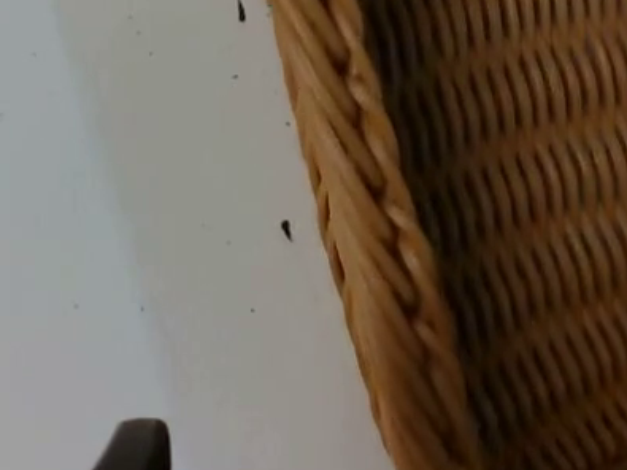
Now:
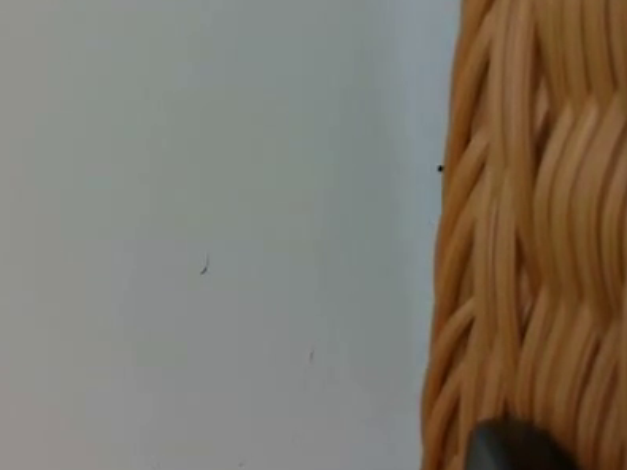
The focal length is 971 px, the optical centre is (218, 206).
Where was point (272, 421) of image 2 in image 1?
out of view
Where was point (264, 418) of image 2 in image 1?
out of view
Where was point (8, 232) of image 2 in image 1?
out of view
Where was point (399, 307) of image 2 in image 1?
out of view
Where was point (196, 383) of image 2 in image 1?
out of view
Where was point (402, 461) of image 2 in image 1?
out of view
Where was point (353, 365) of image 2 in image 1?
out of view
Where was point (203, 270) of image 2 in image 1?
out of view
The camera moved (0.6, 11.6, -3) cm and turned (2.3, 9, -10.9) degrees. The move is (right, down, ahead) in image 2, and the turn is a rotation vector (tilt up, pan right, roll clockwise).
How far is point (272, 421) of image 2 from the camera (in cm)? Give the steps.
In image 1: out of view, so can't triangulate
Depth ≈ 29.8 cm
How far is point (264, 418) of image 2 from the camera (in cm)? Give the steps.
In image 1: out of view, so can't triangulate
Depth ≈ 29.7 cm
